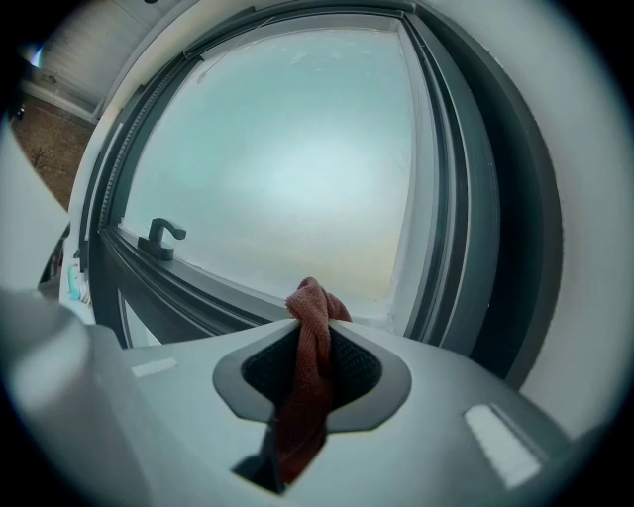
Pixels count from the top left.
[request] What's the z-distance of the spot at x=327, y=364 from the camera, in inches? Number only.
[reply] 3.3
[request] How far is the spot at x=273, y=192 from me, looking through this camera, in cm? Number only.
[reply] 18.0
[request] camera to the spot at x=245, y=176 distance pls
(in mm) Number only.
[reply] 188
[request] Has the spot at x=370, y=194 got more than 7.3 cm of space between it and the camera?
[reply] yes
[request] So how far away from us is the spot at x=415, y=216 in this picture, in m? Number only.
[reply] 0.143
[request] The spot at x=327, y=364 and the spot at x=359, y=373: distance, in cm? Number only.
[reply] 2.8
